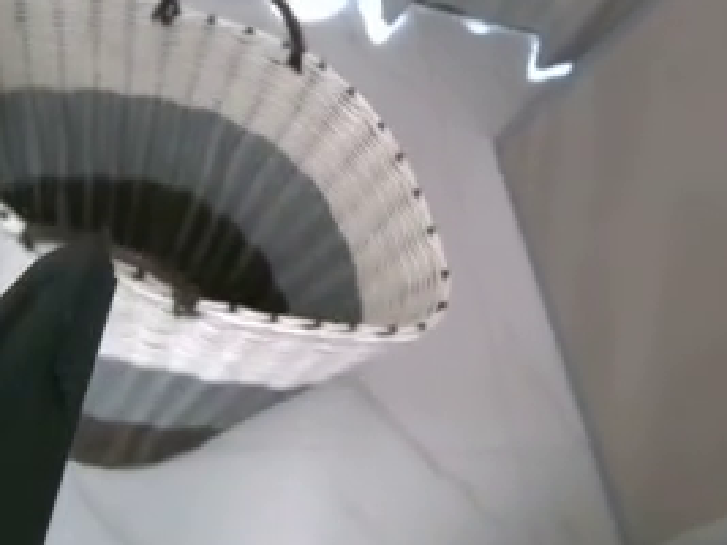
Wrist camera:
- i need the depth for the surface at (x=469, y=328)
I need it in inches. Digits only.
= 55
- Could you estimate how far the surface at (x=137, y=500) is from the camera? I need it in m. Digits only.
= 1.05
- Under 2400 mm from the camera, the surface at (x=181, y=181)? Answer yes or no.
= yes
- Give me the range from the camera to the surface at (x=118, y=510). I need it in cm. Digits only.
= 104
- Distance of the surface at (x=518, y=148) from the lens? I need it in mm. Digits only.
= 1603
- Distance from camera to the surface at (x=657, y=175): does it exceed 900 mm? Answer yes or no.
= yes
